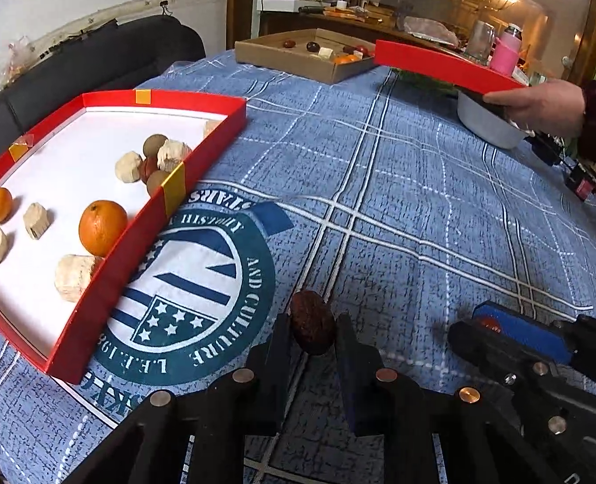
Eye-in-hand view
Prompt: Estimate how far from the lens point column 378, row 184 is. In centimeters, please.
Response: It's about 20.9 cm away.

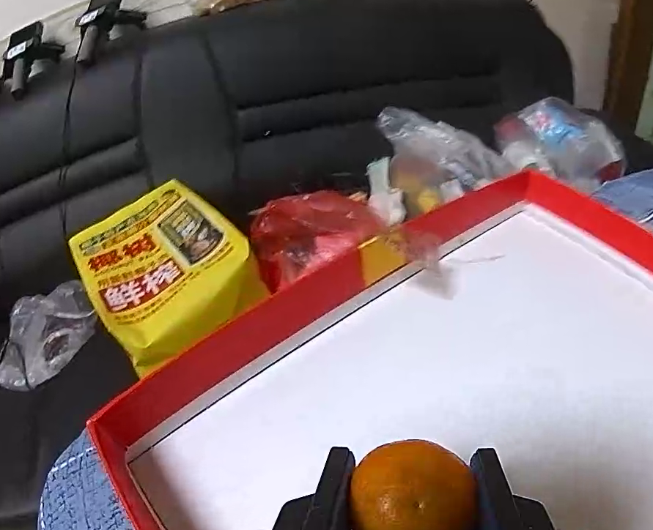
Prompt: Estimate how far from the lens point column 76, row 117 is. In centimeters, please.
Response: It's about 80.9 cm away.

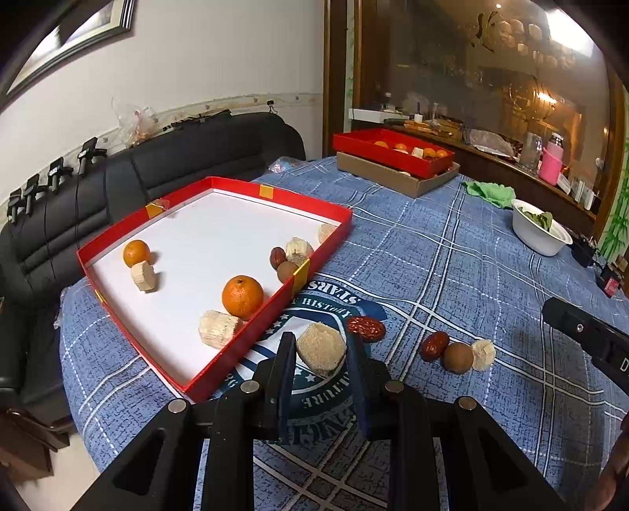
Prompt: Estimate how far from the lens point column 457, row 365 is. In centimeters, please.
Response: It's about 14.5 cm away.

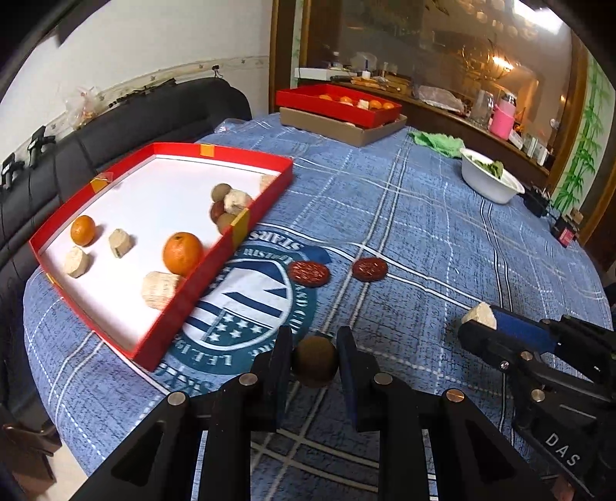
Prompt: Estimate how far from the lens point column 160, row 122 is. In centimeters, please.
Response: It's about 77.3 cm away.

